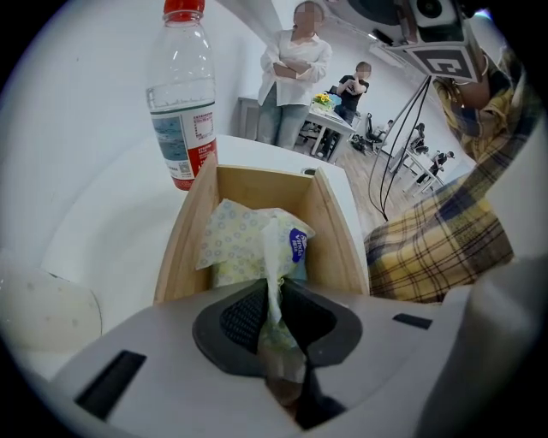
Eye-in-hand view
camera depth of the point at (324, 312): 6.2 centimetres
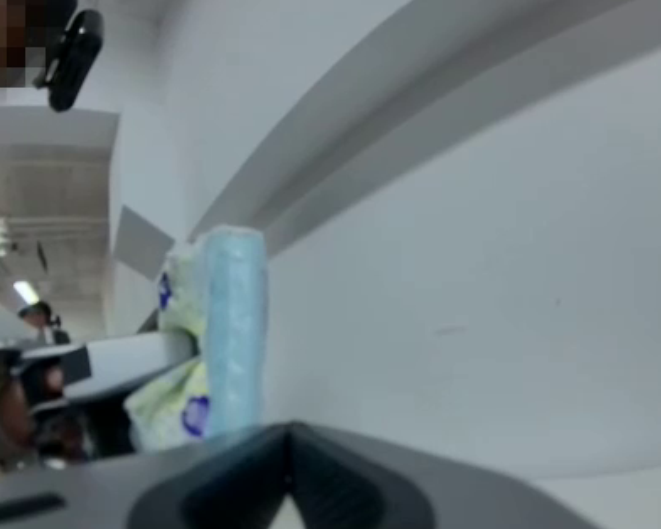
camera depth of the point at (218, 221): 65.9 centimetres
